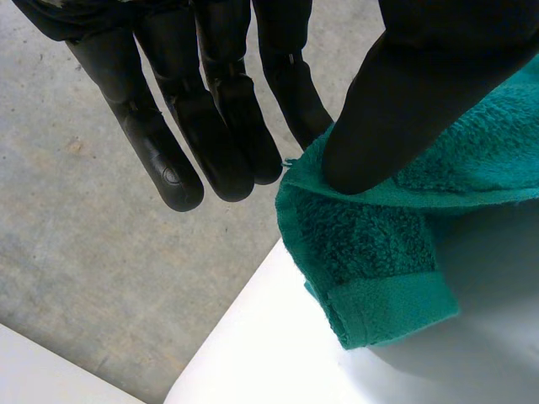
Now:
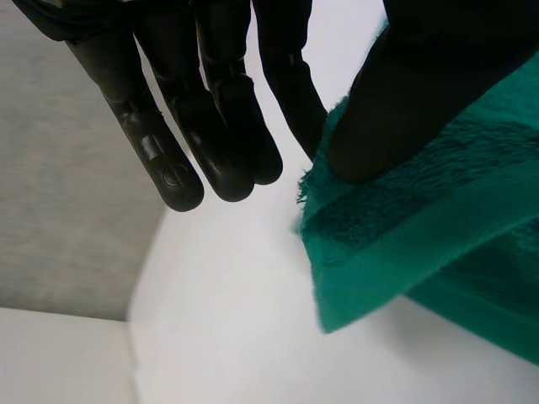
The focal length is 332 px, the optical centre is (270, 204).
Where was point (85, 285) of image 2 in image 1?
[137, 360]
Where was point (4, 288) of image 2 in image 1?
[75, 341]
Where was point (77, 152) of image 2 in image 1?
[171, 239]
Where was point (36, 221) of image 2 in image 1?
[120, 290]
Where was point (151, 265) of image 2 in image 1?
[199, 359]
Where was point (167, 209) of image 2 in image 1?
[229, 308]
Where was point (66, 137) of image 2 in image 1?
[167, 225]
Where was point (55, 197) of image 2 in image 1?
[141, 272]
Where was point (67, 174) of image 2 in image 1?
[157, 256]
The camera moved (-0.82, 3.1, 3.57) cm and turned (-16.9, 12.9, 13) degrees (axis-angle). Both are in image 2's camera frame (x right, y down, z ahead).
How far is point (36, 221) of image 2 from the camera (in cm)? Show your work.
In image 1: (120, 290)
Lens distortion: small
Corrected for the turn = (120, 290) rotated by (16.9, -12.9, -13) degrees = (44, 238)
Disparity in y = 238 - 221 = 17 px
Pixels from centre = 238 - 204 = 34 px
Depth = (focal length * move down - pixels from centre * move ahead) / disparity = (332 * 3.1 - 34 * 3.57) / 17 = (1029.2 - 121.38) / 17 = 907.82 / 17 = 53.4 cm
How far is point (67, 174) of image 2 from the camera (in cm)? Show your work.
In image 1: (157, 256)
Lens distortion: small
Corrected for the turn = (157, 256) rotated by (16.9, -12.9, -13) degrees = (73, 194)
Disparity in y = 194 - 174 = 20 px
Pixels from centre = 194 - 204 = -10 px
Depth = (focal length * move down - pixels from centre * move ahead) / disparity = (332 * 3.1 - (-10) * 3.57) / 20 = (1029.2 - (-35.7)) / 20 = 1064.9 / 20 = 53.2 cm
